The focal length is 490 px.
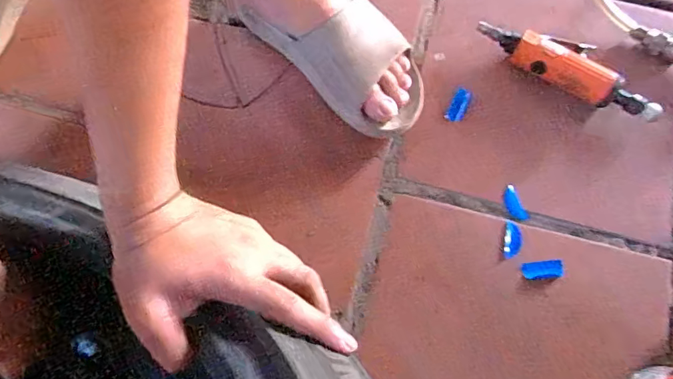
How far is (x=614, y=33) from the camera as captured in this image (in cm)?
60.0

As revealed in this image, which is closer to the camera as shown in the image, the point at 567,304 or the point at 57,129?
the point at 567,304

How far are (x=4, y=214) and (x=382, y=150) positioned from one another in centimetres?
35.5

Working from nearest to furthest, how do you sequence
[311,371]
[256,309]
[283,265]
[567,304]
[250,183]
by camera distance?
[311,371] < [256,309] < [283,265] < [567,304] < [250,183]

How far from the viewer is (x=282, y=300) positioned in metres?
0.300

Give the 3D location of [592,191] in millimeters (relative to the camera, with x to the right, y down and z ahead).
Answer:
(292, 2, 556)

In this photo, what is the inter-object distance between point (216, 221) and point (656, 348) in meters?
0.440

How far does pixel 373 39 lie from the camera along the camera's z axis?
52.3 centimetres

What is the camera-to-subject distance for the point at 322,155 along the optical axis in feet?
1.815

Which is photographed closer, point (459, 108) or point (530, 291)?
point (530, 291)

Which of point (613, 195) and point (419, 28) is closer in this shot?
point (613, 195)

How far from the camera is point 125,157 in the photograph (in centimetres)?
29.9

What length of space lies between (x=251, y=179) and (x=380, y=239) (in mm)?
163

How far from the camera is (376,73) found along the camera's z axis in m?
0.527

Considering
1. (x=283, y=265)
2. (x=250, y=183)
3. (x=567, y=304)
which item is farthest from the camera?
(x=250, y=183)

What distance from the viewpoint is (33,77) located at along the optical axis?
57.2cm

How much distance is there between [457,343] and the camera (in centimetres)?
48.6

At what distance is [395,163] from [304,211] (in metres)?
0.115

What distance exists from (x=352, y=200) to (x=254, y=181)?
0.115 meters

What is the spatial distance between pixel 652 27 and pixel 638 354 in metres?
0.379

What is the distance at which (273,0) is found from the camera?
1.663 ft

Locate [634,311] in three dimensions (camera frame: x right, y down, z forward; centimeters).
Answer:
(30.2, 12.3, 49.5)

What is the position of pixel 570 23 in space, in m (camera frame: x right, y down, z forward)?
(0.300, -0.214, 0.627)
